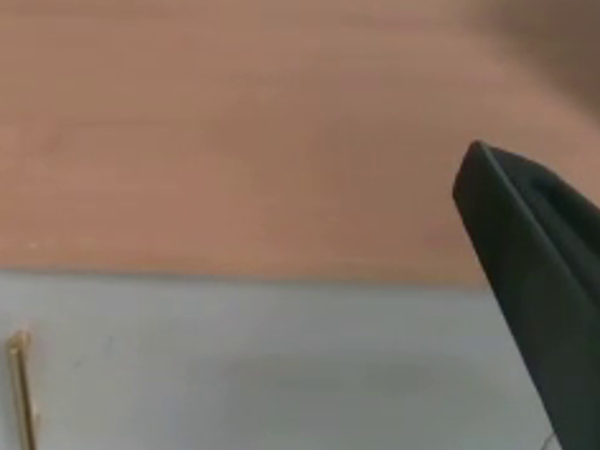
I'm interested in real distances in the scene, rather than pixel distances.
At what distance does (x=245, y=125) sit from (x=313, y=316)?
0.129 metres

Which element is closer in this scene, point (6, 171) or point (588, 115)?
point (6, 171)

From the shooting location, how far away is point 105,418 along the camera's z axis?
1.891ft

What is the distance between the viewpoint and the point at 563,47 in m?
0.676

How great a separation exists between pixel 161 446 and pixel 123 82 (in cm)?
27.0

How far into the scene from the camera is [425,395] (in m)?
0.588

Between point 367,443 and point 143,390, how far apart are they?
0.584 feet

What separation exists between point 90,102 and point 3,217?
123mm

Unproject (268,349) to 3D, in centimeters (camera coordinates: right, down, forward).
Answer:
(-2.2, 7.8, 53.0)

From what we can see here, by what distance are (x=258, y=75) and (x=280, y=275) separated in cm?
18.2

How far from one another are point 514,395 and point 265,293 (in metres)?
0.212

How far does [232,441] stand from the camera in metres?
0.615

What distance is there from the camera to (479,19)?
69.4cm

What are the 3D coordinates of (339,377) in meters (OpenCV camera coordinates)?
(0.022, 0.099, 0.561)

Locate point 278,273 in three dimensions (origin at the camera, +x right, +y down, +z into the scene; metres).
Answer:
(-0.014, 0.026, 0.459)

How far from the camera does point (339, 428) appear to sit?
614 millimetres

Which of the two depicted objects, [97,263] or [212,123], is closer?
[97,263]

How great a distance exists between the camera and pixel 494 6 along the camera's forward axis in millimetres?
712

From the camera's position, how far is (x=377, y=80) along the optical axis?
1.984ft

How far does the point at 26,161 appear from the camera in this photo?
478 mm
